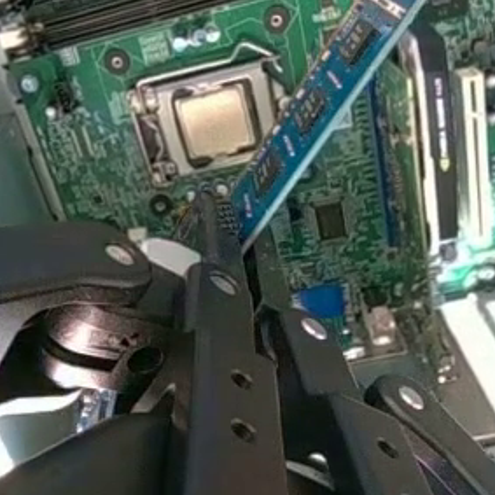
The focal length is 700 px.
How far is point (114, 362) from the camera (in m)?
0.117
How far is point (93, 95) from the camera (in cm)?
33.2
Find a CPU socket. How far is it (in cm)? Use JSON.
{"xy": [203, 116], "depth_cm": 32.9}
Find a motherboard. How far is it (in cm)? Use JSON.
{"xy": [168, 2], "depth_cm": 30.6}
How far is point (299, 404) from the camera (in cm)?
10.9
